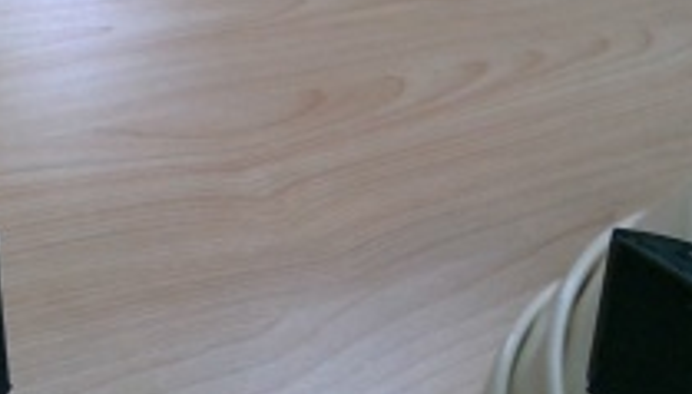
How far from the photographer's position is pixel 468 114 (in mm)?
332

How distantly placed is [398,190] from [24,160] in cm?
14.2

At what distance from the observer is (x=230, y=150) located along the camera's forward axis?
0.275 meters

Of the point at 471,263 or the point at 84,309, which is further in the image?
the point at 471,263

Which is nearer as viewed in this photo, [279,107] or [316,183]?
[316,183]

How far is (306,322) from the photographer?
0.775 feet

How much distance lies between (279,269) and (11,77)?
5.13 inches

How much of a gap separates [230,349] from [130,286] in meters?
0.038

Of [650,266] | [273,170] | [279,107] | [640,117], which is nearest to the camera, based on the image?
[650,266]

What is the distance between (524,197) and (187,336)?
0.511 feet

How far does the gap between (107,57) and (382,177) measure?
12.3 cm

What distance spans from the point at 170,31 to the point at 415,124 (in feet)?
0.373

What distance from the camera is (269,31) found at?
330mm

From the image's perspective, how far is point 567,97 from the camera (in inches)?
14.23

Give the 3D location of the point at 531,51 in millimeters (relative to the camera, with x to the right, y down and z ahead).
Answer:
(90, -72, 378)

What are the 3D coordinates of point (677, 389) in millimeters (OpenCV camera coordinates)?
(38, 22, 88)

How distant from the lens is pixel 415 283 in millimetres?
261

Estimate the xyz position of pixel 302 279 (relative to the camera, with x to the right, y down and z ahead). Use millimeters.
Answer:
(-15, 28, 247)

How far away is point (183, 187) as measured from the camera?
25.7 cm

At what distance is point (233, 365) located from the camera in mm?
218

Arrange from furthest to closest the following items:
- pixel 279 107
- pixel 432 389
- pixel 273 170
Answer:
pixel 279 107
pixel 273 170
pixel 432 389

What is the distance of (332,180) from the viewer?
0.282m

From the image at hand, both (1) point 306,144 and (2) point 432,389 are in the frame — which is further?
(1) point 306,144
